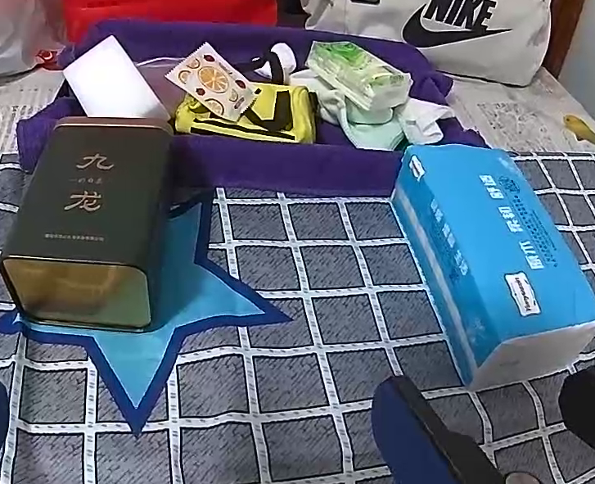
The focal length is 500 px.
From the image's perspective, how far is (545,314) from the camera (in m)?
0.25

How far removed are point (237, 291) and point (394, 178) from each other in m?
0.15

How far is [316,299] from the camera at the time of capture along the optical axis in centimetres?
30.8

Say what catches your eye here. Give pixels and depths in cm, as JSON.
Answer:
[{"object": "purple towel", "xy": [281, 167], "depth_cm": 34.9}, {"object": "dark tea tin", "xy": [89, 224], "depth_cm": 23.7}, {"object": "sticker packet", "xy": [212, 81], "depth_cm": 37.4}, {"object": "white block", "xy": [110, 85], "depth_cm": 34.0}, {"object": "yellow pouch", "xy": [249, 118], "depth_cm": 38.1}, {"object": "blue tissue pack", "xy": [494, 261], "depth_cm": 27.2}]

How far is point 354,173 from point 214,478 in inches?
8.92

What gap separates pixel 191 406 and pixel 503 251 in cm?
19.3

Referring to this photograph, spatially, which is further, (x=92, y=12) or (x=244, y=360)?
(x=92, y=12)

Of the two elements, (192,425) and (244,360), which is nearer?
(192,425)

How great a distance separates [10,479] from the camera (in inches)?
7.44

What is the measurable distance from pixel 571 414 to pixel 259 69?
420mm

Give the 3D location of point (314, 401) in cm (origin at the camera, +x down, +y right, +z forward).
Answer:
(8.4, 1.1, 25.8)

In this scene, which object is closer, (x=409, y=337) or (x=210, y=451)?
(x=210, y=451)

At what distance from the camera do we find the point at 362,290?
0.32 meters

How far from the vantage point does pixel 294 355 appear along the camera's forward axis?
27.8 cm

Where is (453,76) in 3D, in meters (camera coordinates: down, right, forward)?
(-0.190, 0.190, 0.551)

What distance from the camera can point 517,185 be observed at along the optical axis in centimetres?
32.1

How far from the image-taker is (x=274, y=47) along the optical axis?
46.6cm

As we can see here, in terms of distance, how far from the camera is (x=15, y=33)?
1.312ft
